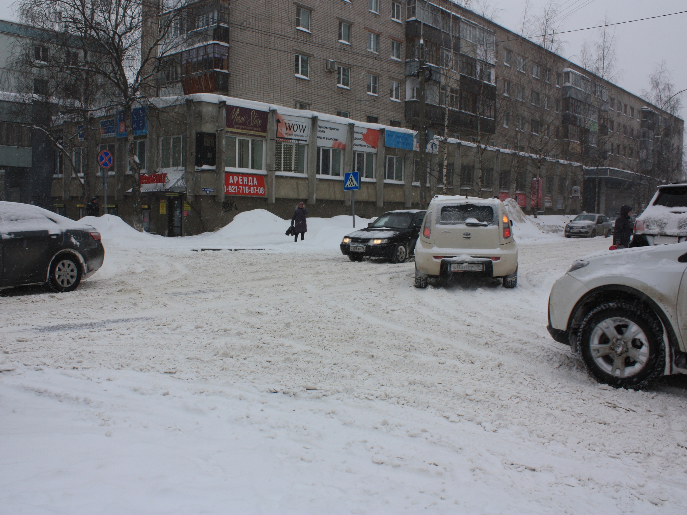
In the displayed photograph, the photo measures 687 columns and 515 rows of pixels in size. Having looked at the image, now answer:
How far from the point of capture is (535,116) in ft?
173

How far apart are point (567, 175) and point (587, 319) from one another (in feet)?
172

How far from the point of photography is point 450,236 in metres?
9.80

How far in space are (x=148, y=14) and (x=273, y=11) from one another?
10279 millimetres

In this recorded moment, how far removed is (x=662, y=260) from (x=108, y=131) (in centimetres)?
2933

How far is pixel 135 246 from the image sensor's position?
18.2 metres

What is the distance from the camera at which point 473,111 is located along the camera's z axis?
42.1 meters

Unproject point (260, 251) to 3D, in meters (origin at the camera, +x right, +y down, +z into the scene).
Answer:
(-2.77, -0.20, 17.66)

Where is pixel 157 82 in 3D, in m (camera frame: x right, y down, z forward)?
(-8.92, -8.42, 25.41)

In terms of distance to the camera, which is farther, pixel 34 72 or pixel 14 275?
pixel 34 72

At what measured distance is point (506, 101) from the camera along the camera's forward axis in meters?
46.5

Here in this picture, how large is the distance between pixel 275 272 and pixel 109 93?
63.3 ft

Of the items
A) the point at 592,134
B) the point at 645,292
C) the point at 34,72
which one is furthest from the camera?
the point at 592,134

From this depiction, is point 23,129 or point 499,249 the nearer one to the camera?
point 499,249

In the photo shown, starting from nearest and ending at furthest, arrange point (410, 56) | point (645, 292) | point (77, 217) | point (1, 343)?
point (645, 292) → point (1, 343) → point (77, 217) → point (410, 56)

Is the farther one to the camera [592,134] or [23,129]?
[592,134]

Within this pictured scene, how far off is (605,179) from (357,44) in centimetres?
3391

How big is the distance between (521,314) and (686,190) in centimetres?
772

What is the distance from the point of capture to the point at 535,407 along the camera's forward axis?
411cm

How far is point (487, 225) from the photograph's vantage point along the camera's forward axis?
31.9 feet

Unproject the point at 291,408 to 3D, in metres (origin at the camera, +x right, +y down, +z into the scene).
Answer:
(-0.38, 1.09, 3.84)

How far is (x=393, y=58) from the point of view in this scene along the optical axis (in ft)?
127

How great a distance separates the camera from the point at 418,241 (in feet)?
33.5
